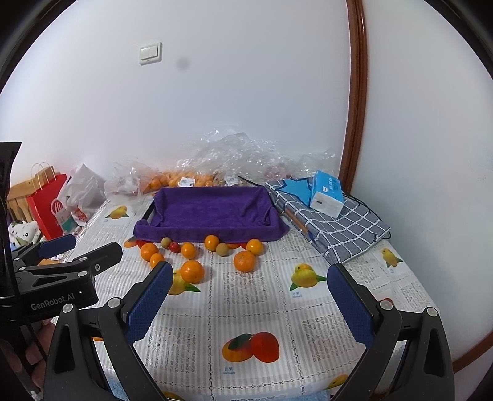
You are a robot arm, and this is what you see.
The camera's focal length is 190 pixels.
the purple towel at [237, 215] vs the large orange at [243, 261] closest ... large orange
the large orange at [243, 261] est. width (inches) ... 1.6
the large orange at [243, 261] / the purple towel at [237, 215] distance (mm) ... 179
